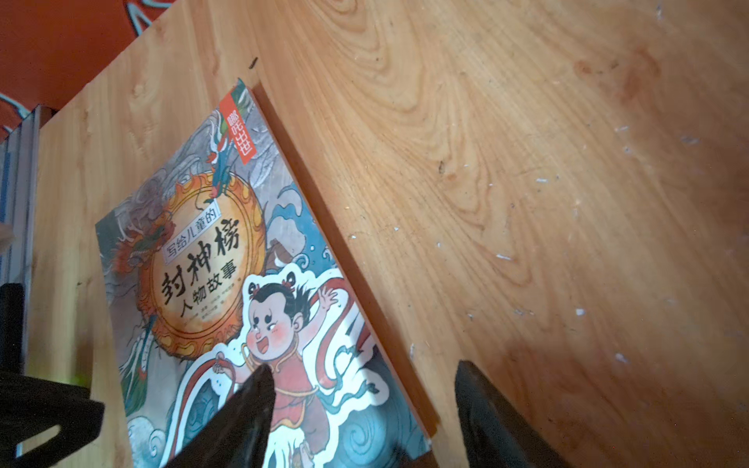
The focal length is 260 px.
State whether the picture book at (243, 284) appears left or right of the gripper. Tell me briefly.
Answer: Looks like left.
Still short of the picture book at (243, 284) after the jaws advance 3.9 in straight ahead? (Y/N)
Answer: N
